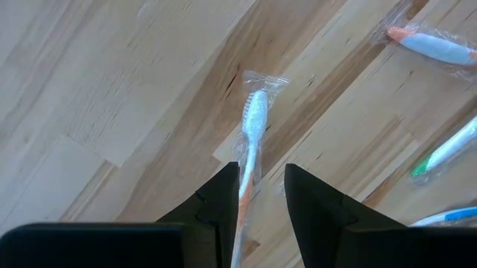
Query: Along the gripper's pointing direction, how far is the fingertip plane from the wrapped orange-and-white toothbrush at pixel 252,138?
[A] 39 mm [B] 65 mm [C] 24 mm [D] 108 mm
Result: B
